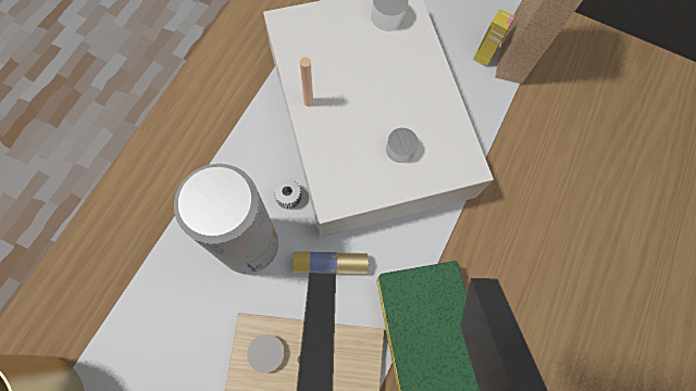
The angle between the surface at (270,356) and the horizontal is 0°.
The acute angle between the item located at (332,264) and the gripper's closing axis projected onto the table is 1°.
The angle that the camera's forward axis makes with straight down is 18°.
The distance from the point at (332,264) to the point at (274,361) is 3.5 in.
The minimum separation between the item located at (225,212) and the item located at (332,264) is 0.6 in.
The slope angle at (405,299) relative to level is 0°.
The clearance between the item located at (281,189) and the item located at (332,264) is 1.6 in.
